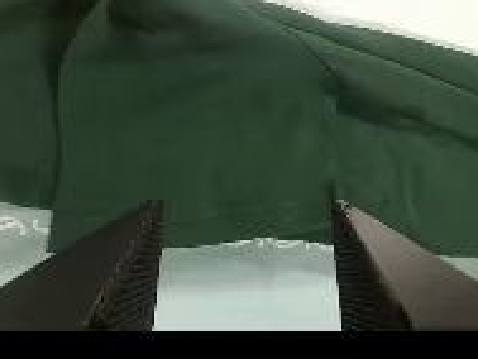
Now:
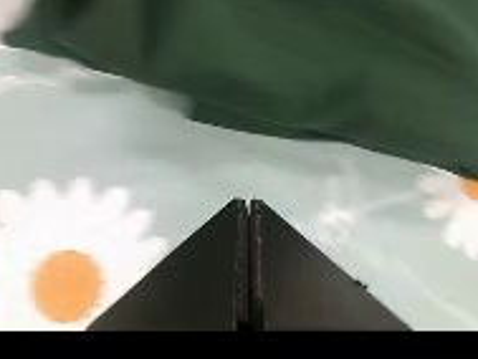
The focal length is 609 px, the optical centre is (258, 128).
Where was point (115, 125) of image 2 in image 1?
[221, 292]
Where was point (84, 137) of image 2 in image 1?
[192, 300]
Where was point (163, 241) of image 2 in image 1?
out of view
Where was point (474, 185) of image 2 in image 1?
out of view
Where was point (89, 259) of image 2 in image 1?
out of view
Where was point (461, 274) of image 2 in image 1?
out of view
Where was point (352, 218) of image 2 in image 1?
out of view
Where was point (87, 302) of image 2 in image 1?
out of view
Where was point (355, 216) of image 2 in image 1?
out of view
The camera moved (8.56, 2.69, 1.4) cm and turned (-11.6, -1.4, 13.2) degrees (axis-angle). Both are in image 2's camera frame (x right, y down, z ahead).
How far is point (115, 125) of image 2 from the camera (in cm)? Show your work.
Match in image 1: (221, 292)
Lens distortion: small
Without the rotation = (221, 292) rotated by (11.6, 1.4, -13.2) degrees = (260, 168)
Shift in x = 260 - 115 = 145 px
Pixels from centre = 260 - 258 = 2 px
Depth = (focal length * move right - pixels from centre * move ahead) / shift = (609 * 8.56 - 2 * 1.4) / 145 = (5213.04 - 2.8) / 145 = 5210.24 / 145 = 35.9 cm
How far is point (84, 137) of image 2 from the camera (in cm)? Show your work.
Match in image 1: (192, 300)
Lens distortion: small
Without the rotation = (192, 300) rotated by (11.6, 1.4, -13.2) degrees = (235, 182)
Shift in x = 235 - 84 = 151 px
Pixels from centre = 235 - 258 = -23 px
Depth = (focal length * move right - pixels from centre * move ahead) / shift = (609 * 8.56 - (-23) * 1.4) / 151 = (5213.04 - (-32.2)) / 151 = 5245.24 / 151 = 34.7 cm
